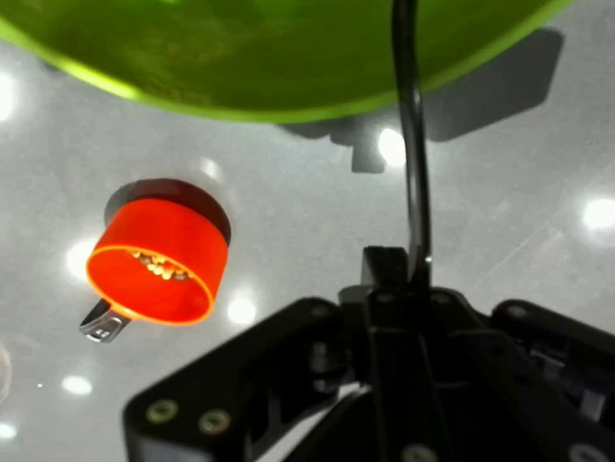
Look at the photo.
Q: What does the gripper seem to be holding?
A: A thin dark metal rod or handle
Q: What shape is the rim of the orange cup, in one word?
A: Round
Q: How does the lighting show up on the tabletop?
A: Several bright spots of light reflect off the shiny grey surface.
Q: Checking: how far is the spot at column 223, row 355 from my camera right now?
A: 10.2 centimeters.
